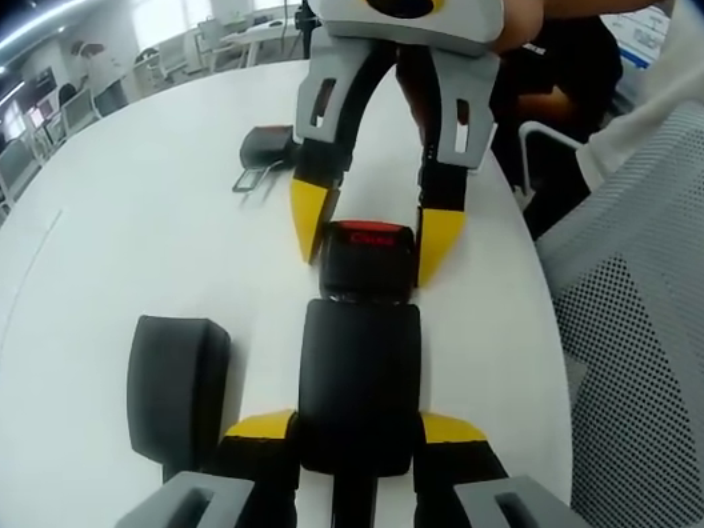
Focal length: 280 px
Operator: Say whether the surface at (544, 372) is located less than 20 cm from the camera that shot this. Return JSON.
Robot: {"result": true}
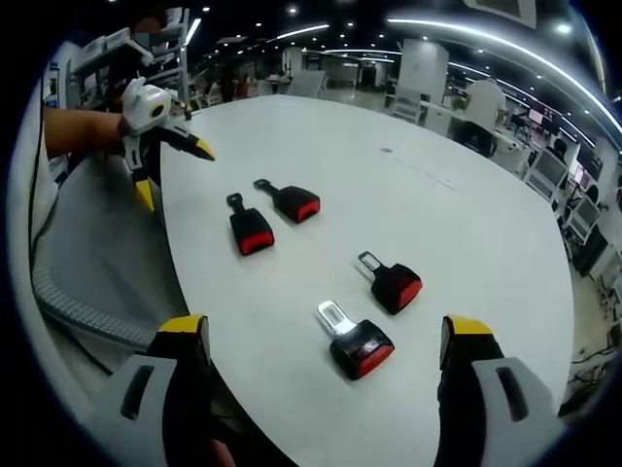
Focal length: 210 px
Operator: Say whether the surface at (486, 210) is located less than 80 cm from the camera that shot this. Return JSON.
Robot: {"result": true}
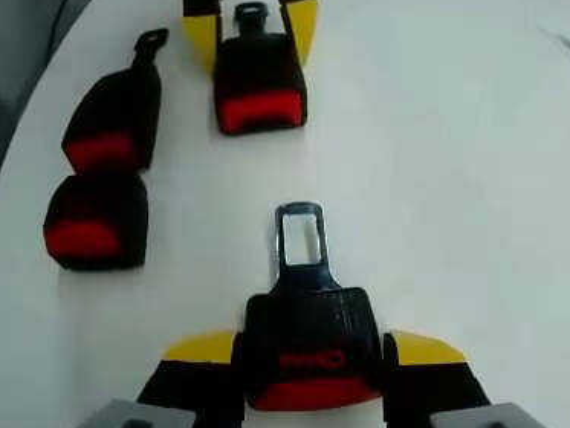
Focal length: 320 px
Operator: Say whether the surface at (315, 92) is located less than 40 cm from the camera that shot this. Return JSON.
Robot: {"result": true}
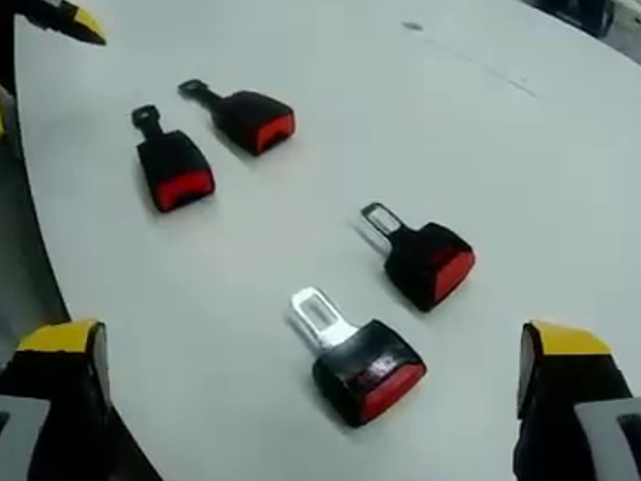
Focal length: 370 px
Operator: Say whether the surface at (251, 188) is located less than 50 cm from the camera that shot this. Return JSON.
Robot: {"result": true}
